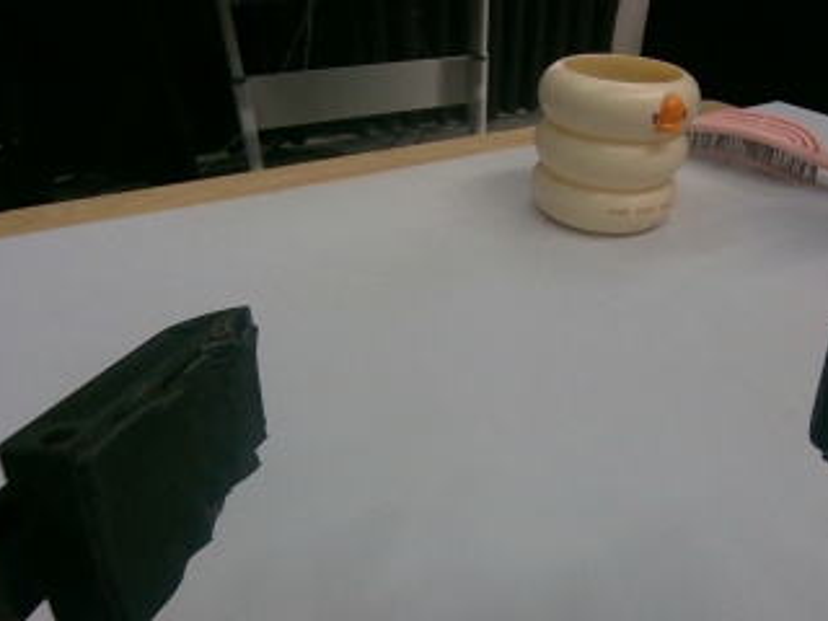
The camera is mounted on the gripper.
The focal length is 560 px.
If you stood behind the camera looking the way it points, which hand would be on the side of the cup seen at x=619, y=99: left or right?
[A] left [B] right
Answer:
B
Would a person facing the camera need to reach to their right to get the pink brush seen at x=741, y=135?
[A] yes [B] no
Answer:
B
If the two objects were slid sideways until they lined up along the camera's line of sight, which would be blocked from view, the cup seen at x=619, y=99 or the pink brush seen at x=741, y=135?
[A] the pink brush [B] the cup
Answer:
A
